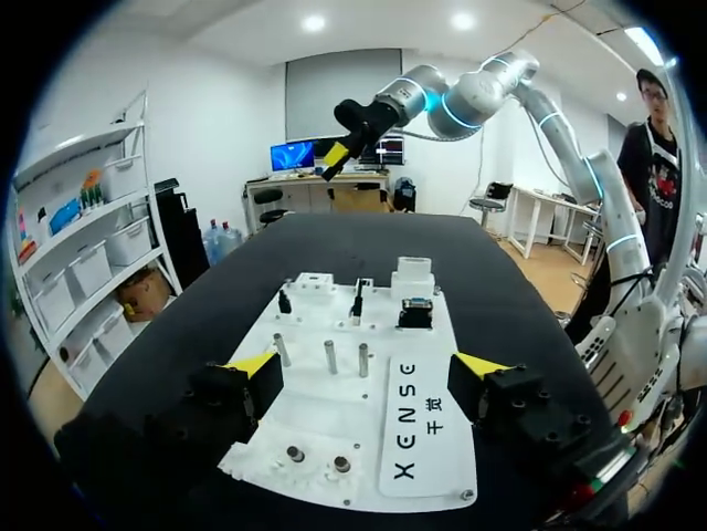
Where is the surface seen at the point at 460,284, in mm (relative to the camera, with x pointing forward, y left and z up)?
(373, -163, -25)

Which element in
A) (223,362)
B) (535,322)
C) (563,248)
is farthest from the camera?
(563,248)

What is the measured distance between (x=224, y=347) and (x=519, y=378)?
0.986ft

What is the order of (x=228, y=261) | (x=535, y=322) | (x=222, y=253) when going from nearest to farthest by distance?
1. (x=535, y=322)
2. (x=228, y=261)
3. (x=222, y=253)

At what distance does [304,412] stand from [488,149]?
3.40m

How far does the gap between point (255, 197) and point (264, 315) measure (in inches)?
87.58

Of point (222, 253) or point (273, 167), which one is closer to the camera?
point (222, 253)

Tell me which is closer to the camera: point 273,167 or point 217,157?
point 217,157

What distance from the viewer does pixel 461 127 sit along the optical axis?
1.218 ft

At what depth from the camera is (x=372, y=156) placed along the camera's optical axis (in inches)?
107.59

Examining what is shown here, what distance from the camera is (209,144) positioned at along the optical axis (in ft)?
5.87

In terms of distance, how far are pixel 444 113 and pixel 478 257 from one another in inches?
12.49

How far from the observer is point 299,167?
287.2cm

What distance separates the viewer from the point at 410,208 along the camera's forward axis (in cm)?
286.2

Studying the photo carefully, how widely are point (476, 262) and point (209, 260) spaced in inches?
82.79

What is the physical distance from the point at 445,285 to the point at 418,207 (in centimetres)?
290.8

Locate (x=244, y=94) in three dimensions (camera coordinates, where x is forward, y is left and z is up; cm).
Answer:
(200.4, 149.8, 220.0)

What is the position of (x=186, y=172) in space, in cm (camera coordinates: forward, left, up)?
(159.4, 170.4, 94.0)

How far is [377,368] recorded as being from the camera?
221mm

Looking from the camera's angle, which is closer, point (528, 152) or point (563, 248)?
point (528, 152)

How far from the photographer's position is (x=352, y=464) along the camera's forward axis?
129 millimetres

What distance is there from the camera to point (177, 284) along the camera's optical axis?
4.125 ft

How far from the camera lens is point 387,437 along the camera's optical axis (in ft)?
0.50
